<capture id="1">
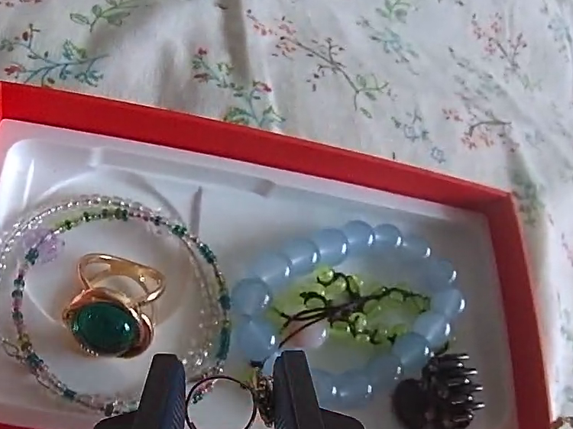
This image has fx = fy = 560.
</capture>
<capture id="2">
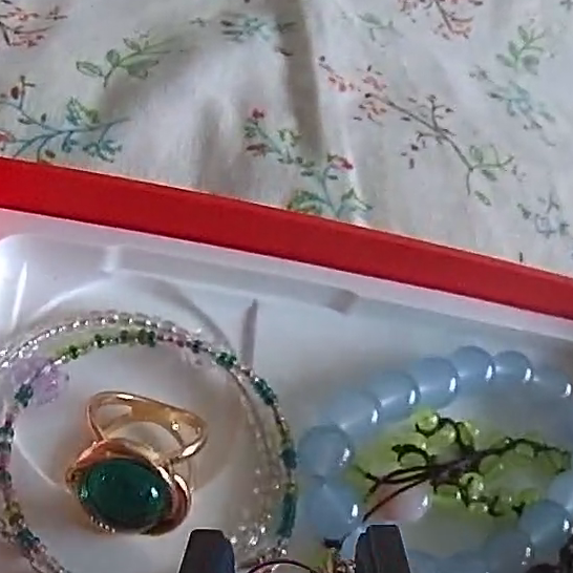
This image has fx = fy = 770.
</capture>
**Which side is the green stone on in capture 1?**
left

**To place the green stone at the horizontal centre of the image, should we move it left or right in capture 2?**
right

